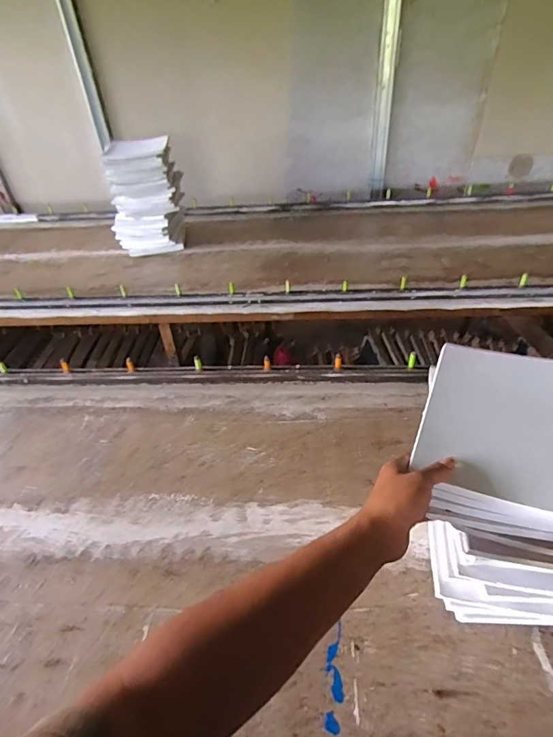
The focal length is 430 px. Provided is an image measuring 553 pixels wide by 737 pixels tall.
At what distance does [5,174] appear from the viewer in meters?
2.019

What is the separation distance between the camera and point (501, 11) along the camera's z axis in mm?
1580

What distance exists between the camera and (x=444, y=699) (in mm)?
606

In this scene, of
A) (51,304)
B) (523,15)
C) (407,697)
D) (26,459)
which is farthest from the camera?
(523,15)

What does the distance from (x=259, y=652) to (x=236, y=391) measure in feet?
2.545

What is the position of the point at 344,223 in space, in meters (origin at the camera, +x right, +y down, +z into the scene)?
(0.273, -0.586, 1.719)

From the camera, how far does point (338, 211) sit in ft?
5.863

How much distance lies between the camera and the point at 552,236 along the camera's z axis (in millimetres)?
1537

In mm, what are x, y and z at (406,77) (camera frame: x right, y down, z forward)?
(532, -1195, 1751)

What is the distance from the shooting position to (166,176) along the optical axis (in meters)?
1.457

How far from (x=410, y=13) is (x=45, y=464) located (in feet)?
6.466

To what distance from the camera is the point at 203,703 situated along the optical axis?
29.8cm

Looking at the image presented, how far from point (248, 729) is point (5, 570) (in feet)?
1.662

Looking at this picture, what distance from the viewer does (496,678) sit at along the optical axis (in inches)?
24.37

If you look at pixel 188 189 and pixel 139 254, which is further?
pixel 188 189

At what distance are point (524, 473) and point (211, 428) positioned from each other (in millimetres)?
661

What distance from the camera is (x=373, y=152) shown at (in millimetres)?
1970

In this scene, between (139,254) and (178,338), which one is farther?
(178,338)

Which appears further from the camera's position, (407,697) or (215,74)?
(215,74)

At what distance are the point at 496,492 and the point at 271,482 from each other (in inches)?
20.15

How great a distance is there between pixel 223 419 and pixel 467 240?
3.793 feet

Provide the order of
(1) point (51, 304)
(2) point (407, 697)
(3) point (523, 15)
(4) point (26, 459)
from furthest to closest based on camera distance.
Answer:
(3) point (523, 15) > (1) point (51, 304) > (4) point (26, 459) > (2) point (407, 697)

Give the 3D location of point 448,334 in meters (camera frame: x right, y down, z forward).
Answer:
(0.739, -0.148, 1.835)
